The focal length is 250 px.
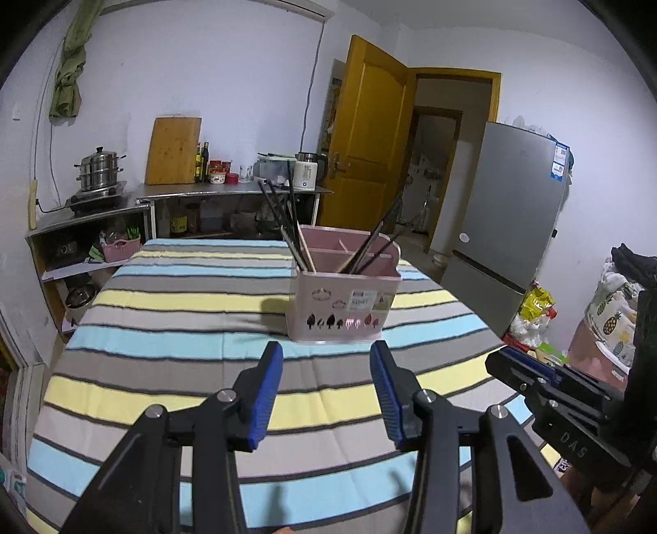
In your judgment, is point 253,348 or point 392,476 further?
point 253,348

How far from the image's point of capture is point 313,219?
1654 mm

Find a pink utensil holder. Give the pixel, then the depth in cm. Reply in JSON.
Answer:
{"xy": [344, 292], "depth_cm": 32.3}

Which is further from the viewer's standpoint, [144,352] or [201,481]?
[144,352]

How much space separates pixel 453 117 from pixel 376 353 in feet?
11.45

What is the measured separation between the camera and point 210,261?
508mm

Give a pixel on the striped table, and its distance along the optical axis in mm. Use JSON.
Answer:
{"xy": [173, 312], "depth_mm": 338}

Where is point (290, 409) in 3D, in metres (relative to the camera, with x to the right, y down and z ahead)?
(-0.037, 0.138, 0.249)

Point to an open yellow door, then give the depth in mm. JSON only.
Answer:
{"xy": [366, 136], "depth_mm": 1640}

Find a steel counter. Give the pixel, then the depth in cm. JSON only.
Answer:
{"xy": [229, 189], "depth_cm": 123.2}

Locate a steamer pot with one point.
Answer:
(99,169)

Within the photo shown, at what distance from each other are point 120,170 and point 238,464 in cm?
143.4

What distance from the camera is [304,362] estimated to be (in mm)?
314

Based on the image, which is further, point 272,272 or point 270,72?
point 270,72

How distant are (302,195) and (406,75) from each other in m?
1.43

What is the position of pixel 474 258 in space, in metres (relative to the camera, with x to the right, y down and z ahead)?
(0.788, -0.124, 1.159)

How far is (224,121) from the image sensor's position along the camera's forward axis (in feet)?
4.33

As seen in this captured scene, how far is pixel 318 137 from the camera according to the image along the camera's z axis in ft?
5.91

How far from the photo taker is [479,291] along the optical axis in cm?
115.1

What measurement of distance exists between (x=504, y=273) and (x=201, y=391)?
1.32 m

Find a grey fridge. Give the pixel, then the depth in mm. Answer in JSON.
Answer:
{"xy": [513, 222], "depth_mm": 949}

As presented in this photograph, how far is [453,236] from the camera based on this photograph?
2851mm

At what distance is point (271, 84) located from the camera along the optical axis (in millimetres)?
1342
